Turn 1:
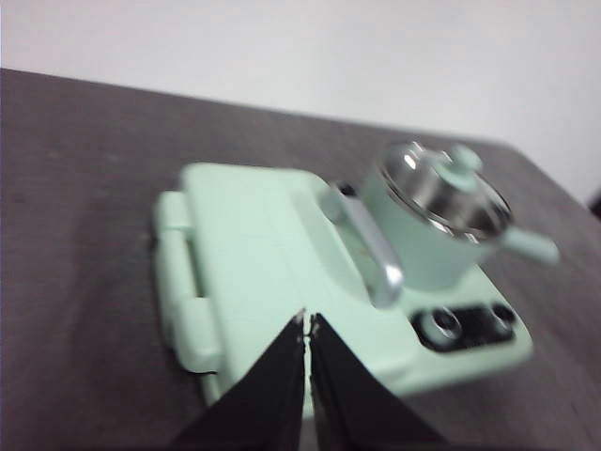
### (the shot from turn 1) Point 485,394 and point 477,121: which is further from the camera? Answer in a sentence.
Of point 485,394 and point 477,121, the one farther from the camera is point 477,121.

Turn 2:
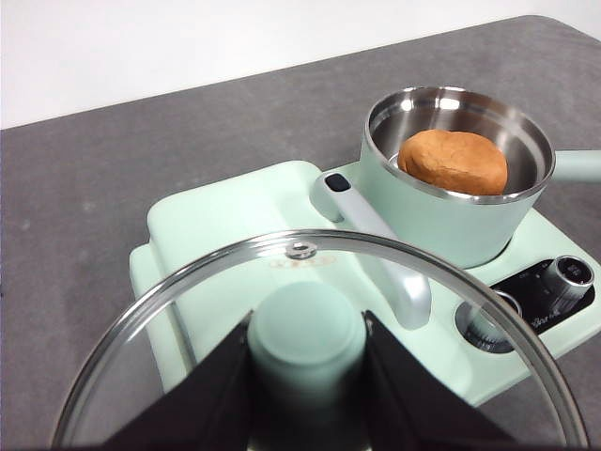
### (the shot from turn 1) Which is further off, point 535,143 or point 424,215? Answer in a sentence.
In terms of distance to the camera, between point 535,143 and point 424,215 the larger belongs to point 535,143.

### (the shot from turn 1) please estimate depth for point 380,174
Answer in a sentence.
Point 380,174 is at a depth of 43.5 cm.

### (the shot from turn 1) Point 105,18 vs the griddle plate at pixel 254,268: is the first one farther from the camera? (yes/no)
Yes.

